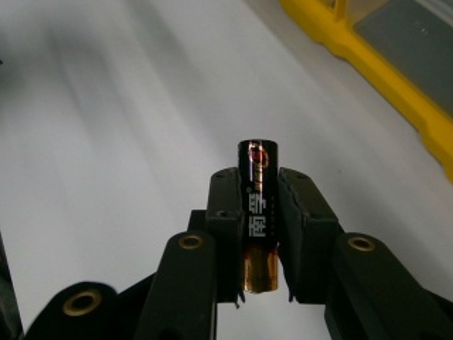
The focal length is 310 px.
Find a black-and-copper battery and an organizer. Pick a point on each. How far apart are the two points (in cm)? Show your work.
Black-and-copper battery: at (258, 150), depth ≈ 10.5 cm
Organizer: at (436, 51), depth ≈ 16.2 cm
Gap across the image ≈ 11.6 cm
Depth gap = 16.2 - 10.5 = 5.7 cm
Total distance = √(gap across the image² + depth gap²) = √(11.6² + 5.7²) = 12.9 cm
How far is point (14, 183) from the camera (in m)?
0.28
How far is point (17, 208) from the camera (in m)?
0.27
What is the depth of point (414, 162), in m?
0.20
